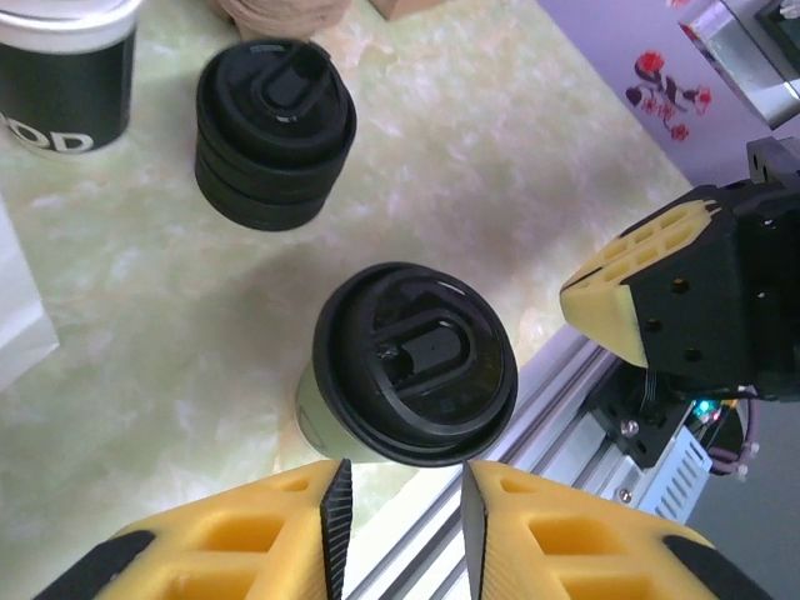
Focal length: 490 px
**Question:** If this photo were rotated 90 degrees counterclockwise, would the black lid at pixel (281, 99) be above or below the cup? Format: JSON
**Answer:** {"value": "below"}

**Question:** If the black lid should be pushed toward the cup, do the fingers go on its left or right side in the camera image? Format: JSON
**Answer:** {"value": "left"}

